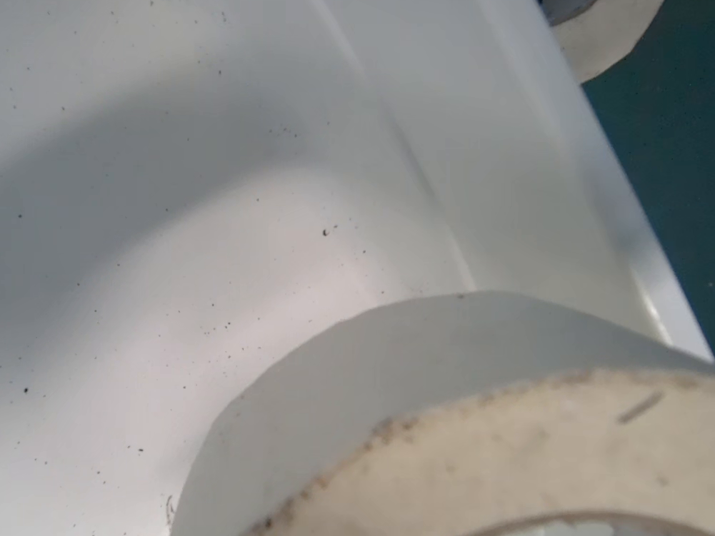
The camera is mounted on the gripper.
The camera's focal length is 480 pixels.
Of the spot at pixel x=494, y=23 and the spot at pixel x=105, y=22, the camera is farther from the spot at pixel x=105, y=22.
The distance separating the spot at pixel x=158, y=363 and the spot at pixel x=236, y=351 is roughly 0.029 m.
From the look of it, the spot at pixel x=158, y=363 is 0.163 m from the camera.
The depth of the spot at pixel x=263, y=176 is 0.171 m.
